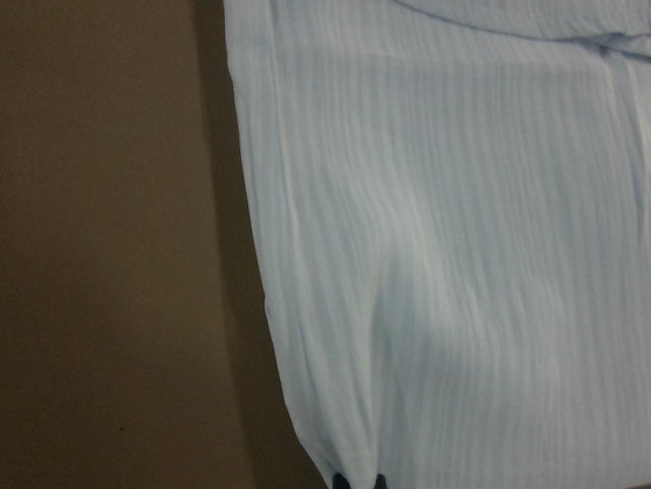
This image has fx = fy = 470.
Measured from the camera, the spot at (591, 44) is 7.7 in away.
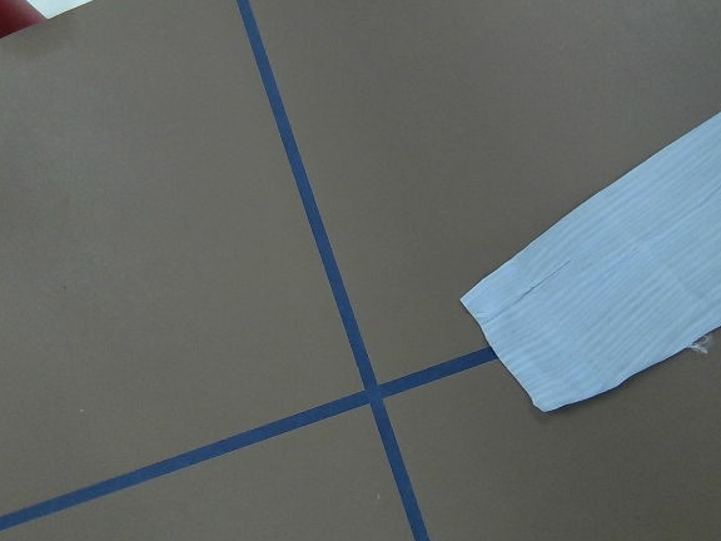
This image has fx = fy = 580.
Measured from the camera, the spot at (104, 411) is 17.9 in away.
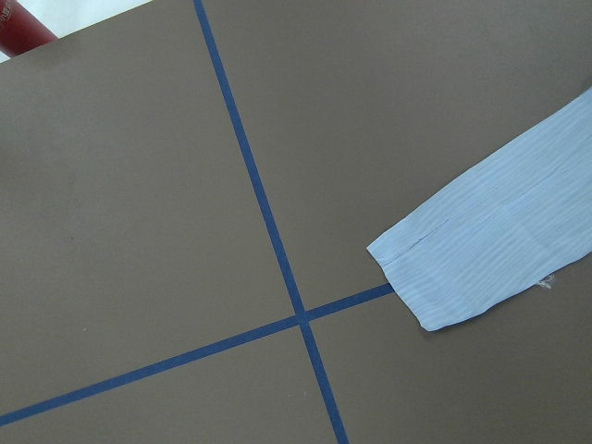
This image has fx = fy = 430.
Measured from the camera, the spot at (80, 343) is 17.6 in away.
